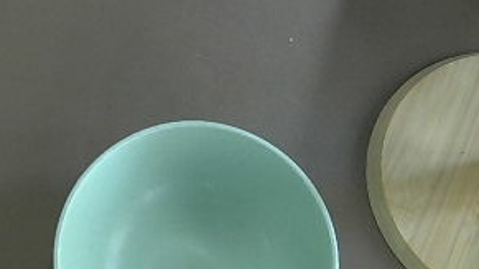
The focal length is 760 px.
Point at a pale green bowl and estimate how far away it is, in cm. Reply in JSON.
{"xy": [198, 253], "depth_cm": 40.5}
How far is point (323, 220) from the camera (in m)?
0.364
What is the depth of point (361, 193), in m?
0.427
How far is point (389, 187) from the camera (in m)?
0.415
